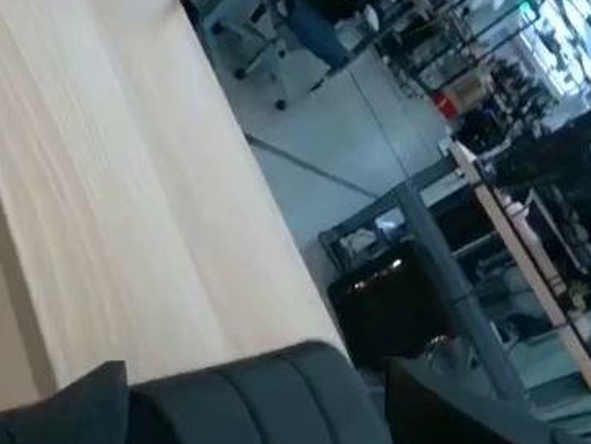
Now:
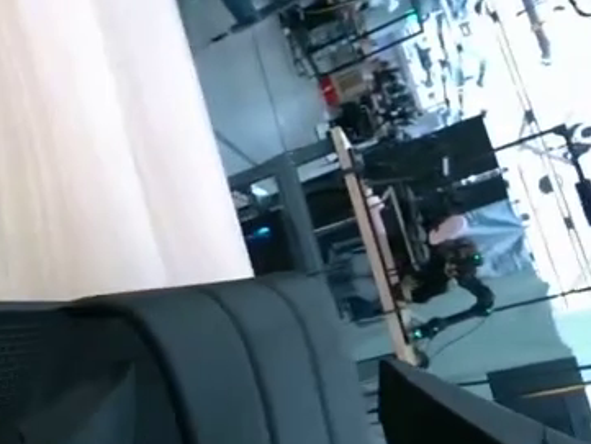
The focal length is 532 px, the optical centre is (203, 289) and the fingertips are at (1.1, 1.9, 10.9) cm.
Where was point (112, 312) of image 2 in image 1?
[139, 400]
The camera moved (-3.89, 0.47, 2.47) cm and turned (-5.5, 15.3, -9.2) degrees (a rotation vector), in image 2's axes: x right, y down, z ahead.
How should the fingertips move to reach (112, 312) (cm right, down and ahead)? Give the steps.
Same point in image 1: (139, 400)
Lens distortion: small
Without the rotation = (139, 400) rotated by (5.5, -15.3, 9.2) degrees = (-25, 330)
Disparity in x = -25 - 112 = -137 px
Pixels from centre = -25 - 203 = -228 px
Depth = (focal length * move right - pixels from centre * move ahead) / disparity = (532 * (-3.89) - (-228) * 2.47) / (-137) = (-2069.48 - (-563.16)) / (-137) = -1506.32 / (-137) = 11.0 cm
Right of the camera = (x - centre x) * depth / focal length = (112 - 203) * 11.0 / 532 = -1.9 cm
Down from the camera = (y - centre y) * depth / focal length = (312 - 289) * 11.0 / 532 = 0.5 cm
From the fingertips = (right, down, depth) - fingertips = (-1.9, 0.5, 11.0) - (1.1, 1.9, 10.9) = (-3.0, -1.4, 0.1) cm
Between the fingers? maybe
